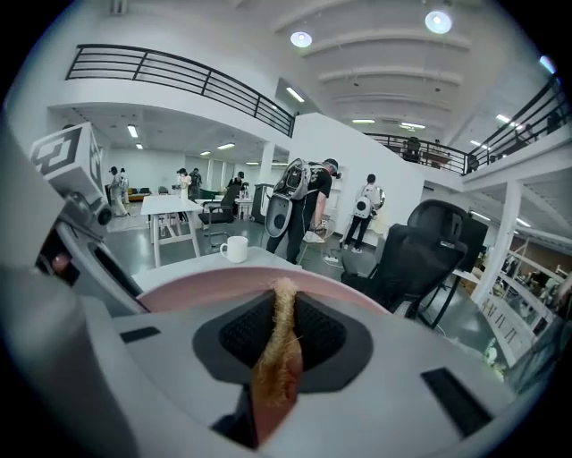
Depth comparison of the spot at pixel 238,127 and the spot at pixel 274,122: the farther is the spot at pixel 274,122.
The spot at pixel 349,171 and the spot at pixel 380,179 are seventy-eight centimetres apart.
From the lens, the spot at pixel 349,171 is about three hundred five centimetres away.
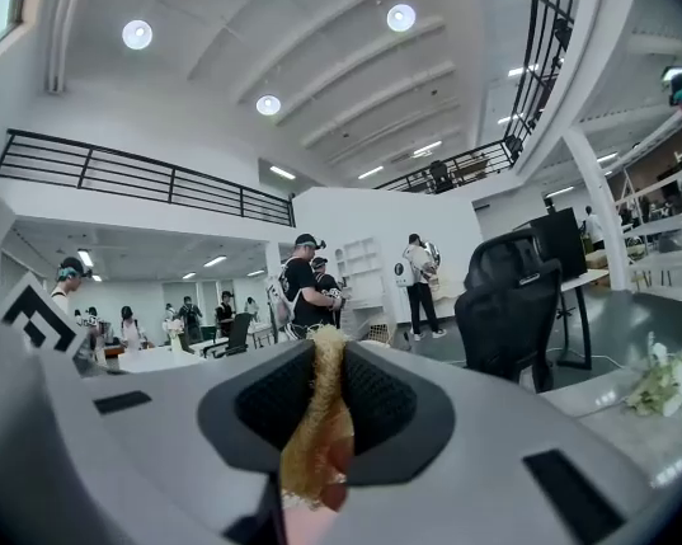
Depth comparison of the spot at pixel 344,390 and the spot at pixel 429,187: the farther is the spot at pixel 429,187.
The spot at pixel 429,187 and the spot at pixel 344,390 are five hundred forty-three centimetres apart.
From the lens, the spot at pixel 474,191 is about three hundred seventy-six centimetres away.
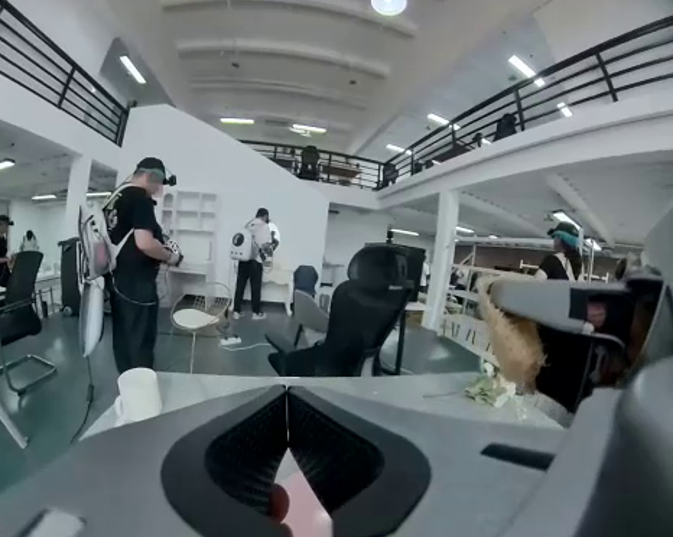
Depth comparison of the spot at pixel 311,247 and the spot at pixel 113,393: the farther is the spot at pixel 311,247.
The spot at pixel 311,247 and the spot at pixel 214,101 are four hundred eighty-seven centimetres apart.
From the lens, the spot at pixel 207,127 is about two hundred eighty-five centimetres away.
